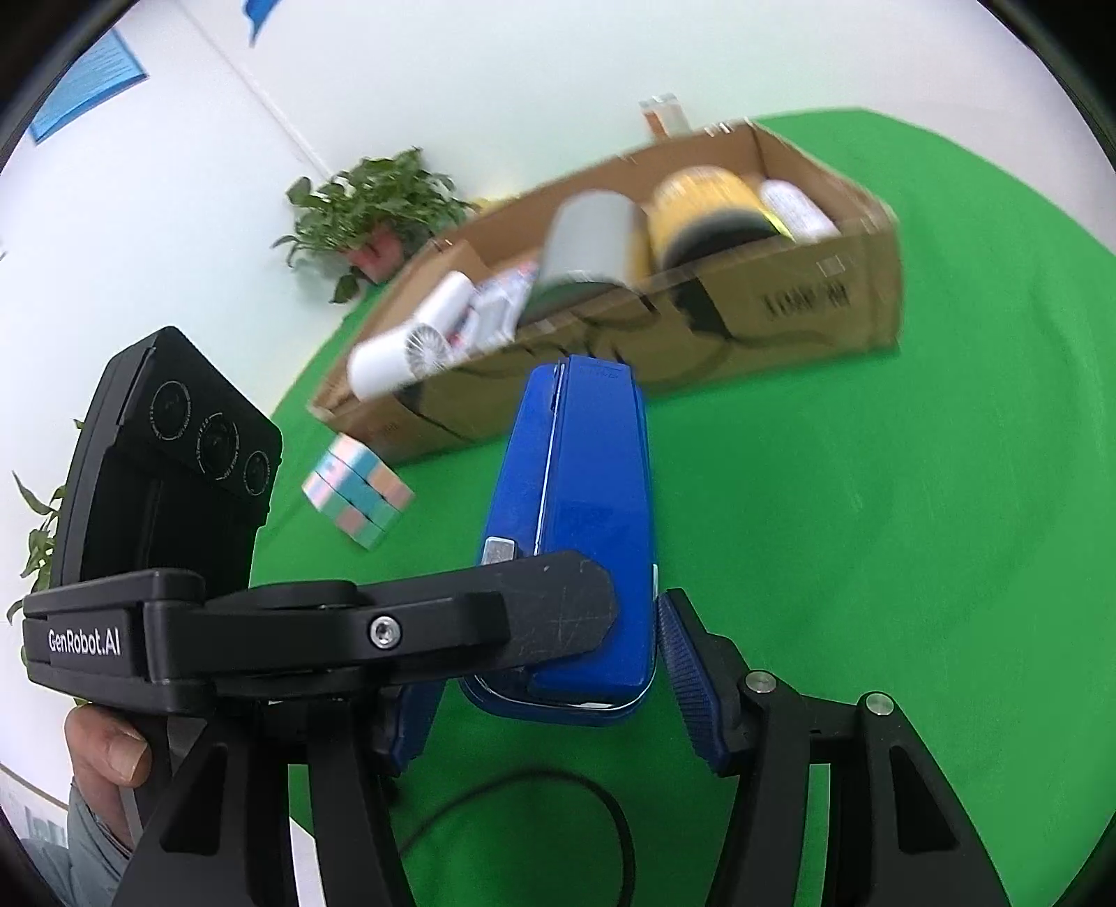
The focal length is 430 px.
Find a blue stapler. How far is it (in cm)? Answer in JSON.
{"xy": [575, 474], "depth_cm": 13.9}
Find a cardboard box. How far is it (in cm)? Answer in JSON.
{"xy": [768, 303], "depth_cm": 19.0}
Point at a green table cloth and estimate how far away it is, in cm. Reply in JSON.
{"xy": [900, 521], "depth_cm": 14.2}
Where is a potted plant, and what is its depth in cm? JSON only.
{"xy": [374, 215], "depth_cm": 84.6}
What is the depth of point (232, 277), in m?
0.729
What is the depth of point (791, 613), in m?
0.149
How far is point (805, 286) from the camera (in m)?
0.175
